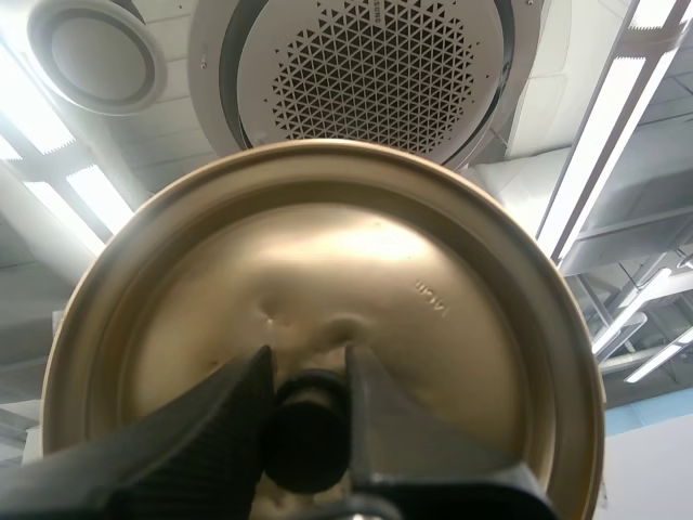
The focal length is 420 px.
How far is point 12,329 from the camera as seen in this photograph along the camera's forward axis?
1.900 metres

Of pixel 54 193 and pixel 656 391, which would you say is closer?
pixel 54 193

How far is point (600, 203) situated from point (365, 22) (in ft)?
4.178

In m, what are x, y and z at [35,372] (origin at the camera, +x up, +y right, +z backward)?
(-0.584, -1.642, -2.146)

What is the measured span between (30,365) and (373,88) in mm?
2231

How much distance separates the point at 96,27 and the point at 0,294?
55.10 inches

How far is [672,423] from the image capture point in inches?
20.59

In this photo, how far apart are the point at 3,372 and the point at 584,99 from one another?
2945 mm

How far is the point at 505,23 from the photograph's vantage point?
0.920 meters

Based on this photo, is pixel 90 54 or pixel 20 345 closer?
pixel 90 54

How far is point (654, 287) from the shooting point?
2273 mm

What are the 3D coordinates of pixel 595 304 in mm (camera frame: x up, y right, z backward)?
(-303, 1582, -2748)

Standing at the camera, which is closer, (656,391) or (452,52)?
(452,52)

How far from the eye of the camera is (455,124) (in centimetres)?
109.2

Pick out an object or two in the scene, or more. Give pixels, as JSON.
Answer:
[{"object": "gold lid", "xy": [380, 282]}]

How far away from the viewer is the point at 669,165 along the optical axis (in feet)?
5.375

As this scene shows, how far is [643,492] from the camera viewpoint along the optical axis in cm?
49.6

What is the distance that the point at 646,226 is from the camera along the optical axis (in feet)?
6.113
